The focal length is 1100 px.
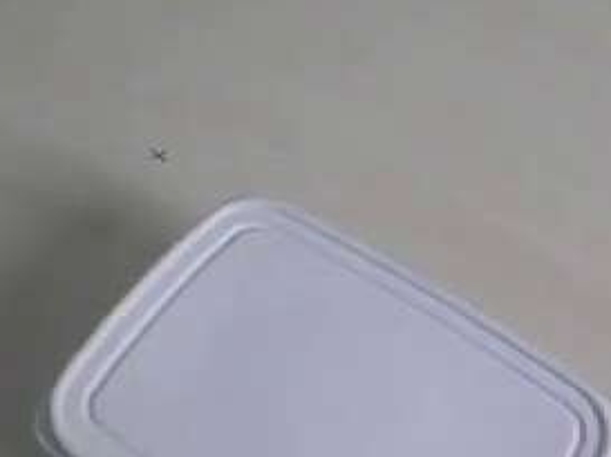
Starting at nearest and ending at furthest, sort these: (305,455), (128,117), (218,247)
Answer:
(305,455) → (218,247) → (128,117)

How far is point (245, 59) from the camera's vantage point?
580mm

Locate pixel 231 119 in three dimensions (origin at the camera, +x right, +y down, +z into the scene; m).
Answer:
(-0.035, -0.053, 0.557)

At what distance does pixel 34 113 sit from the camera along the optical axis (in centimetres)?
55.6

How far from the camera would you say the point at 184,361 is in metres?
0.413

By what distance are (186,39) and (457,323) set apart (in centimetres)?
24.1

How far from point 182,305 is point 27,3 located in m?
0.238

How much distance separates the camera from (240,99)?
22.23 inches

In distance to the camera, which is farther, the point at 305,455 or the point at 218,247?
the point at 218,247

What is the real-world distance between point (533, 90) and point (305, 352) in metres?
0.233

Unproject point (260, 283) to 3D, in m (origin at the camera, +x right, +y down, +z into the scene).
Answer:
(-0.017, 0.021, 0.432)

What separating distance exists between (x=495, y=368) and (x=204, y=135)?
209 mm

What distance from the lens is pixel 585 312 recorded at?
501 millimetres

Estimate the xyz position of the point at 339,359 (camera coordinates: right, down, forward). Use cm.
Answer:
(1.2, 4.9, 41.3)

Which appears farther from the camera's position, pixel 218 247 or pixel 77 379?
pixel 218 247

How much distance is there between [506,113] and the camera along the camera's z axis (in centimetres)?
56.6

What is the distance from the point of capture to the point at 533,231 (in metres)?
0.525

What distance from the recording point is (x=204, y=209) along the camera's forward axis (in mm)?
527

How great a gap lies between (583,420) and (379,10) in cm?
28.4

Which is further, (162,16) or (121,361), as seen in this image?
(162,16)

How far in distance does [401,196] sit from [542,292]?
3.29 inches

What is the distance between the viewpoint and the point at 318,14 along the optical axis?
59.9 cm

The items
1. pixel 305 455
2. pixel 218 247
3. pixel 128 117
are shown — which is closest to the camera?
pixel 305 455
